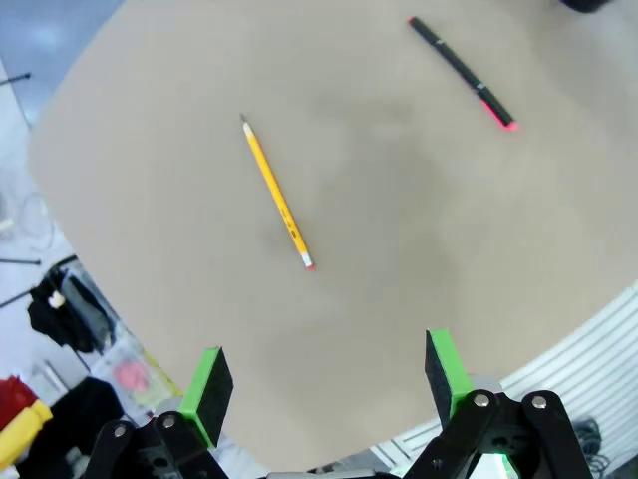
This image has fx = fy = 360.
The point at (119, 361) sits 1427 mm from the camera.
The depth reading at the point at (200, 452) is 88 mm.
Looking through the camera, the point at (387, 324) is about 358 mm away.
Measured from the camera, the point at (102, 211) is 376 mm away.
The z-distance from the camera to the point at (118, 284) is 400 mm.
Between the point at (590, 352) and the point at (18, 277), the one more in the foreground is the point at (590, 352).
